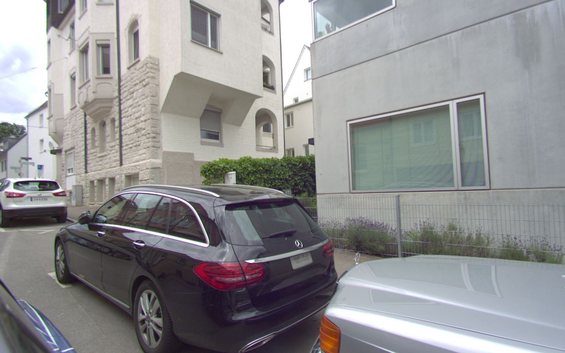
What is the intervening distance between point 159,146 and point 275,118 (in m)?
7.09

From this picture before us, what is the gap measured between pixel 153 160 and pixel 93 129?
7010 millimetres

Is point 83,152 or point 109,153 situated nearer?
point 109,153

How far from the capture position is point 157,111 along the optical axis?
36.9ft

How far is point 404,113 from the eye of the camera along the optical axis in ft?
20.5

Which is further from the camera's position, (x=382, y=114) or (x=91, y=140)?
(x=91, y=140)

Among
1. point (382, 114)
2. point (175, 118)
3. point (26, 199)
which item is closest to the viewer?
point (382, 114)

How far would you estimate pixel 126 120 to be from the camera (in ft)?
40.6

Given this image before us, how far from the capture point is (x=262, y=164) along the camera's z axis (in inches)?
378

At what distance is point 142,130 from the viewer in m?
11.4

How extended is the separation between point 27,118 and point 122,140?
33387 mm

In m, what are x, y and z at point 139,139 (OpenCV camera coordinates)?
(-5.60, -1.41, 11.57)

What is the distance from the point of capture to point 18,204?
30.6 feet

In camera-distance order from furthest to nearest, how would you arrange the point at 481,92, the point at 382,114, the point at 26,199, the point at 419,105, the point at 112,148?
the point at 112,148, the point at 26,199, the point at 382,114, the point at 419,105, the point at 481,92

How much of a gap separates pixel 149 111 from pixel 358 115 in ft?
26.3

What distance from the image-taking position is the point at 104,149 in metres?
14.7

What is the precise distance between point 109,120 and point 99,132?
4.89 ft

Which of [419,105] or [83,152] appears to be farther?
[83,152]

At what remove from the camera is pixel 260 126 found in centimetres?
1778

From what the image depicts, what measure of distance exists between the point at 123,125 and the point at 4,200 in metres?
4.91

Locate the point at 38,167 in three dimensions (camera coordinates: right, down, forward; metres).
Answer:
(-27.30, -0.97, 33.02)

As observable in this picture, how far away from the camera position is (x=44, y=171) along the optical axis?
32055mm

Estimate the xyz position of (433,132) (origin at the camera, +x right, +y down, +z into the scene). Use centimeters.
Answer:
(889, -251, 1765)
